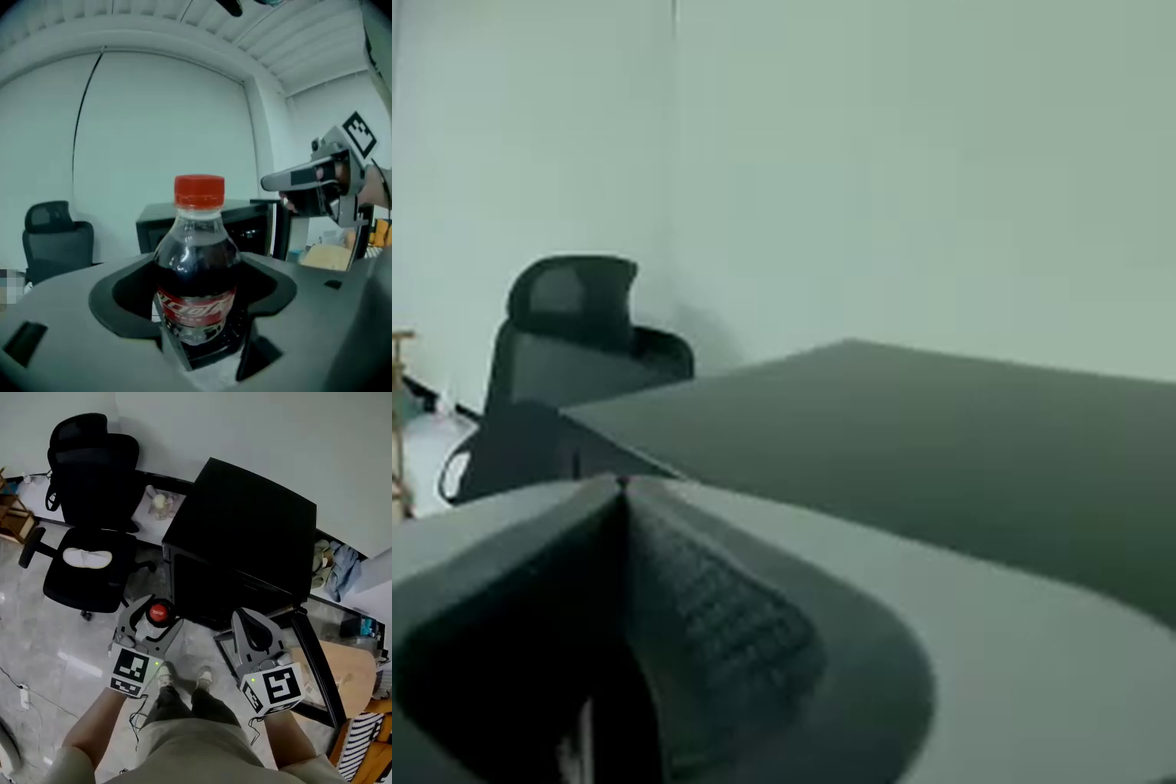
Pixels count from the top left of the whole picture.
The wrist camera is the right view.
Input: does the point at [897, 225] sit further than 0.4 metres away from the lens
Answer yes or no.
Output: Yes
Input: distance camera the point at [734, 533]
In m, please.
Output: 0.09 metres
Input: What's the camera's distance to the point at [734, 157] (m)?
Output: 0.95 metres
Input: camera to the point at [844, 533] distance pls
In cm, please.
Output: 10 centimetres
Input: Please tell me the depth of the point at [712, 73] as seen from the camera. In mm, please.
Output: 917 millimetres
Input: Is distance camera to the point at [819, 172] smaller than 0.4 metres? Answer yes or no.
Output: No
